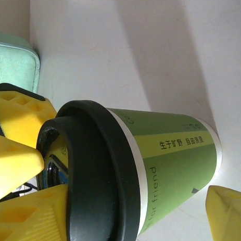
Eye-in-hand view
To center the cup near (176, 153) on the gripper's axis, what sideways and vertical motion is required in centimetres?
2cm to the right / 0cm up
How far past the fingertips, in the pointing direction, is the cup near (176, 153) in centimetres?
3cm
